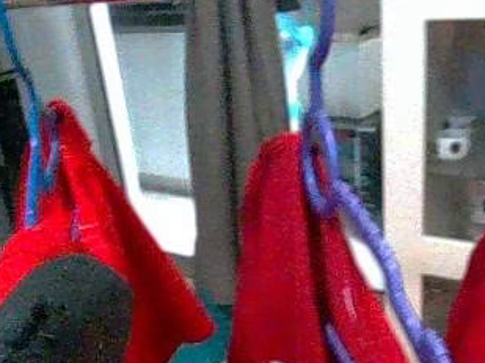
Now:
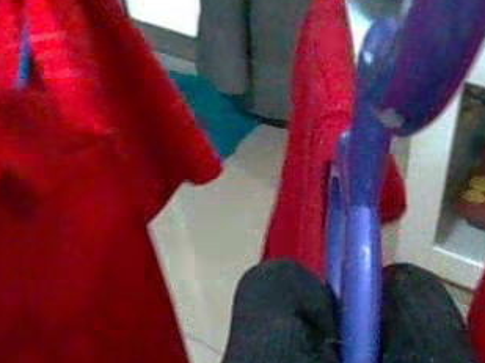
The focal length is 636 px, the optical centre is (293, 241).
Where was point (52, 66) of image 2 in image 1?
[92, 243]
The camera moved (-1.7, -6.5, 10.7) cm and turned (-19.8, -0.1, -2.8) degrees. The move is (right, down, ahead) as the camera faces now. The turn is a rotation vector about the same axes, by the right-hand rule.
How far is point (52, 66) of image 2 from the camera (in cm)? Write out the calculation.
In image 1: (92, 243)
Lens distortion: small
Without the rotation = (92, 243) rotated by (19.8, 0.1, 2.8) degrees = (86, 4)
Parallax in y = 4 - 66 = -62 px
Pixels from centre = 4 - 241 = -237 px
Depth = (focal length * move down - pixels from centre * move ahead) / parallax = (636 * (-6.5) - (-237) * 10.7) / (-62) = (-4134 - (-2535.9)) / (-62) = -1598.1 / (-62) = 25.8 cm
